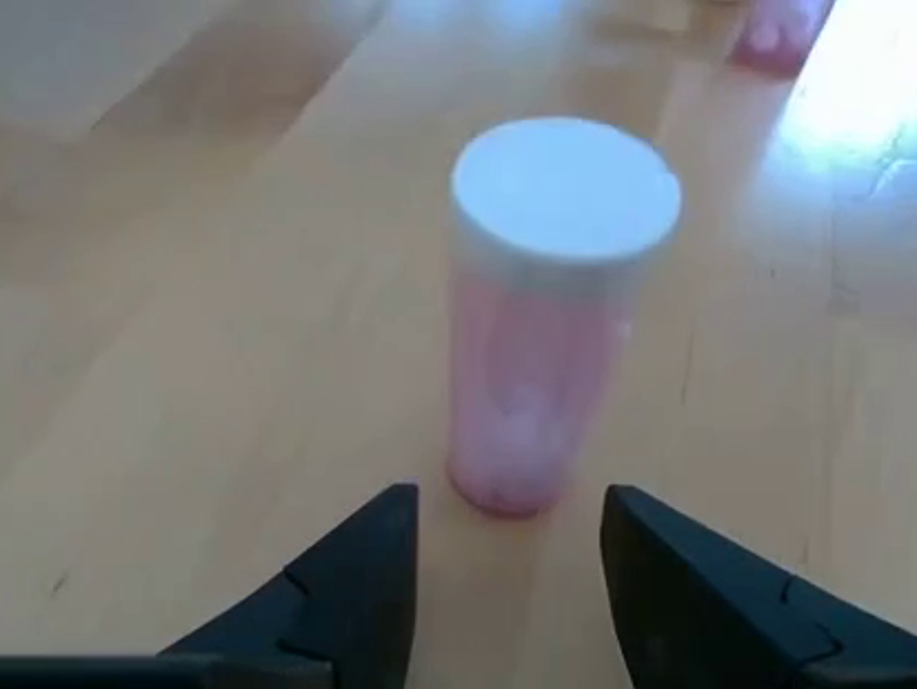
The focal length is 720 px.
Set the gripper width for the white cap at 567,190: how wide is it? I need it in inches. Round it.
approx. 1 inch
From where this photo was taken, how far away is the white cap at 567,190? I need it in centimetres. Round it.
approx. 8 centimetres
